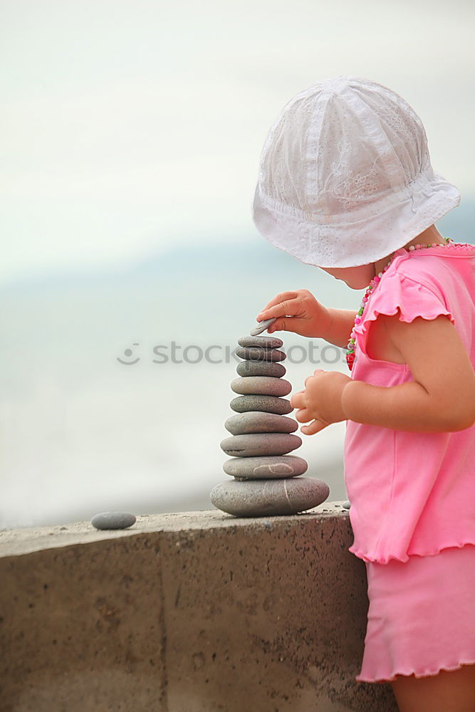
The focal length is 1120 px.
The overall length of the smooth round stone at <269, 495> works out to 128 millimeters.
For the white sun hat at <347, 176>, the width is 194 millimeters.
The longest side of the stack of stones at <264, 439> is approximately 212 millimeters.
